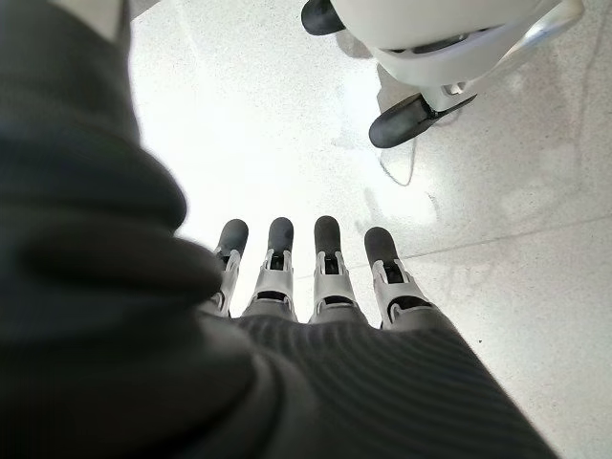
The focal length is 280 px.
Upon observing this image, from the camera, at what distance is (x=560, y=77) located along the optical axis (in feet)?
1.60

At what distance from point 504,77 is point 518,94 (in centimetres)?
3.9

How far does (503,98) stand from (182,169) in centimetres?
70.1

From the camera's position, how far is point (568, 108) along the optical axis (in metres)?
0.49

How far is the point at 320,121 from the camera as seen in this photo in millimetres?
616

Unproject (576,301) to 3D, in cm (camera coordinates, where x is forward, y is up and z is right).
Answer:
(52.5, -13.6, 55.9)

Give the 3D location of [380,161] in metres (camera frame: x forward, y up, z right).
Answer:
(0.591, 0.145, 0.206)

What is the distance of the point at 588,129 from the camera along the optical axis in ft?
1.59

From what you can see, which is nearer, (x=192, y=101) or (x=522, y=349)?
(x=522, y=349)

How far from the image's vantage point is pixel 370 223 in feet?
2.01

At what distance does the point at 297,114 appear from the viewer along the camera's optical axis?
2.064 ft

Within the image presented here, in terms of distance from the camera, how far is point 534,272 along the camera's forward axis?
1.768ft

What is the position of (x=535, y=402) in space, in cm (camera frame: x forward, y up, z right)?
(56.0, -35.0, 51.7)

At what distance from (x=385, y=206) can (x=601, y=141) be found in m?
0.38

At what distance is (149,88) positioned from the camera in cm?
72.3

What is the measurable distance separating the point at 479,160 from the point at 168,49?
0.74 m

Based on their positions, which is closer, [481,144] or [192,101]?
[481,144]

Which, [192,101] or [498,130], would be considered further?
[192,101]

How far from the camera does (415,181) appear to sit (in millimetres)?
577

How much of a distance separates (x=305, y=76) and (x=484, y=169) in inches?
15.99

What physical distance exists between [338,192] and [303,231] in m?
0.12
